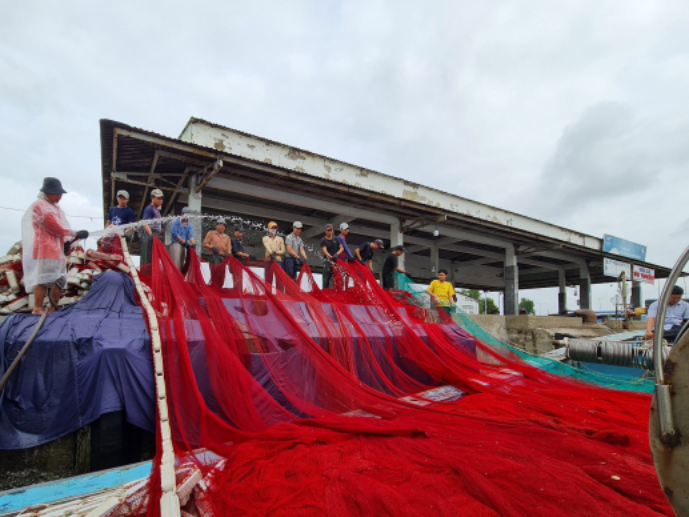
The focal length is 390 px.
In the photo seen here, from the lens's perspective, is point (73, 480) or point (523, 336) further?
point (523, 336)

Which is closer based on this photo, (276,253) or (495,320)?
(276,253)

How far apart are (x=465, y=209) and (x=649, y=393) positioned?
11.4 metres

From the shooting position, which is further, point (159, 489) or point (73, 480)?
point (73, 480)

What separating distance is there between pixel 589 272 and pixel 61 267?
2534 centimetres

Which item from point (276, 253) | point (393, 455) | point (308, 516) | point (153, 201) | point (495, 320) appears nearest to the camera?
point (308, 516)

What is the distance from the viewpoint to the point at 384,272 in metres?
7.86

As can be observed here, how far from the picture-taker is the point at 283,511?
1805 millimetres

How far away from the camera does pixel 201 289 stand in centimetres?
413

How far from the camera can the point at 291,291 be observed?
4.88 metres

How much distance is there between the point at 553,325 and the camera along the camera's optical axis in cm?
1212

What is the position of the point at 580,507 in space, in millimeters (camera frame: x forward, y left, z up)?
(1856, -1098, -1161)

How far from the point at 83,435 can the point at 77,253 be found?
2.38 m

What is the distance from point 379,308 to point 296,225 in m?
2.48

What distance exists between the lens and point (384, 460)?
2337 mm

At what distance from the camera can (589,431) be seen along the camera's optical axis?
9.61ft

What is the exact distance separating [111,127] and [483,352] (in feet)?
25.4

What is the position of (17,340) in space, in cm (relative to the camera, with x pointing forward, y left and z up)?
(318, 280, -70)

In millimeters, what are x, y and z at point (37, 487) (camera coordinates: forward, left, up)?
(2433, 2012, -1498)

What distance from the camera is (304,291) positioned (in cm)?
521

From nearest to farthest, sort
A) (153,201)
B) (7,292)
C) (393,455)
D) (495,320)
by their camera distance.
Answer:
(393,455), (7,292), (153,201), (495,320)

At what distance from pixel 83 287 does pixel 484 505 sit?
462 cm

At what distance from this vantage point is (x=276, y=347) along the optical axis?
152 inches
